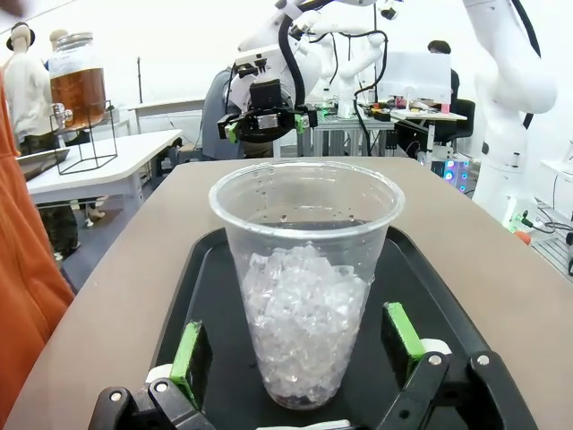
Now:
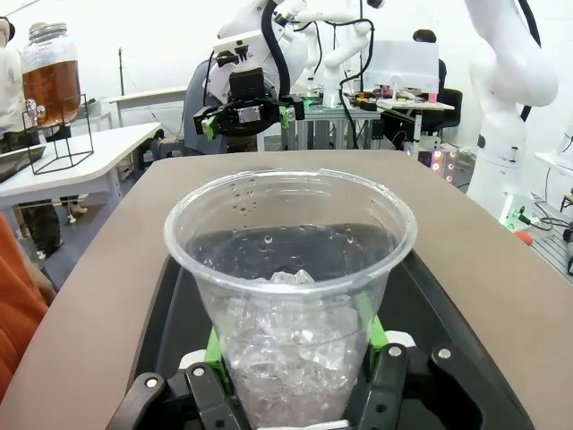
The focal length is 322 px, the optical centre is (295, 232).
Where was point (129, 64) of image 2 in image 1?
[146, 73]
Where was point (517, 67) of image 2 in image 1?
[518, 76]
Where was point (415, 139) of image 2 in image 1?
[428, 149]
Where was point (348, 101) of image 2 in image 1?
[363, 112]
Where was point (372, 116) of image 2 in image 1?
[385, 127]
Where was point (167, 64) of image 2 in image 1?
[185, 74]
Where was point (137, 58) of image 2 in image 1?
[155, 67]
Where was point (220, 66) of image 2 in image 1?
[241, 77]
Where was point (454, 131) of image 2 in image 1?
[467, 141]
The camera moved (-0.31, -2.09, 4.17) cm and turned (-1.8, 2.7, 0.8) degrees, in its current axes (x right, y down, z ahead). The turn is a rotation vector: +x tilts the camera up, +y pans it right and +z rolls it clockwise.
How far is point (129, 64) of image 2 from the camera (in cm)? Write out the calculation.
Match in image 1: (146, 73)
Lens distortion: too large to triangulate
Depth by eye ≈ 307.3 cm
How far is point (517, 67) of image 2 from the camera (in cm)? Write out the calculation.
Match in image 1: (518, 76)
Lens distortion: too large to triangulate
Depth by eye ≈ 44.3 cm
